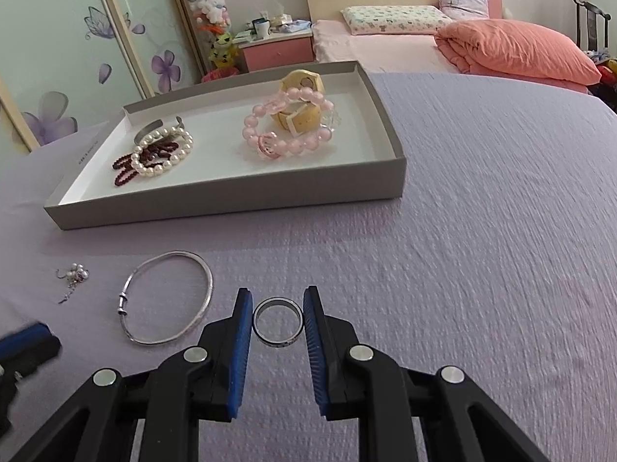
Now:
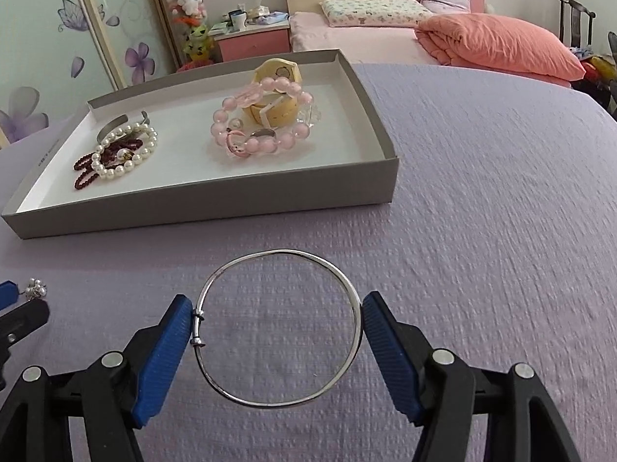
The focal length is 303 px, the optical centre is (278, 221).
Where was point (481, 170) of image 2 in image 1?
[486, 169]
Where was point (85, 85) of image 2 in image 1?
[113, 91]
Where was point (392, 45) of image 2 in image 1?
[412, 52]
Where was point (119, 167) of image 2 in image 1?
[158, 166]
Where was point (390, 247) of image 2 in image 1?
[399, 234]
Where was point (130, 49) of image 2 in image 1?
[156, 56]
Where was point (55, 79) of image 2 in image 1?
[83, 85]
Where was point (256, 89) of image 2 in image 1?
[282, 98]
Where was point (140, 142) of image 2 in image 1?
[176, 145]
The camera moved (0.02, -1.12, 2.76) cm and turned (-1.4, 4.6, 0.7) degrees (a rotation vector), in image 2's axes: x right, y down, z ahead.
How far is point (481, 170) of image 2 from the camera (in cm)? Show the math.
In image 1: (486, 169)
Lens distortion: too large to triangulate
Depth ≈ 19.0 cm
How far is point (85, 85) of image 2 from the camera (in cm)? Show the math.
In image 1: (113, 91)
Lens distortion: too large to triangulate
Depth ≈ 105.8 cm
